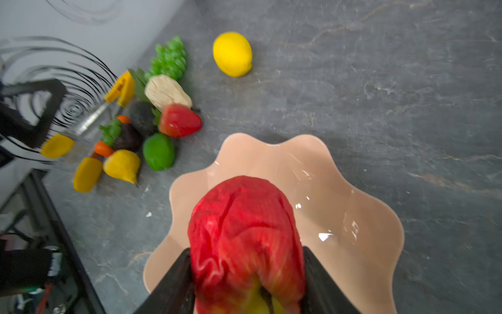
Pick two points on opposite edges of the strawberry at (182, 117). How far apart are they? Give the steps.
Physical size ≈ 5.8 cm
Edges: (174, 137), (187, 107)
Size in the image = sqrt((187 - 174)^2 + (137 - 107)^2) = 33 px
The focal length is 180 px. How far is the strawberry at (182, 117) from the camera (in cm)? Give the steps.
Depth = focal length * physical size / size in the image = 180 * 5.8 / 33 = 31.6 cm
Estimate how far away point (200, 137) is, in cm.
33.5
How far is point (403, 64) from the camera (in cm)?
25.9
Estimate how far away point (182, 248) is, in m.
0.22
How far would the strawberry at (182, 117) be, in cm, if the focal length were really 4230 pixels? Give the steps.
Depth = focal length * physical size / size in the image = 4230 * 5.8 / 33 = 743.5 cm
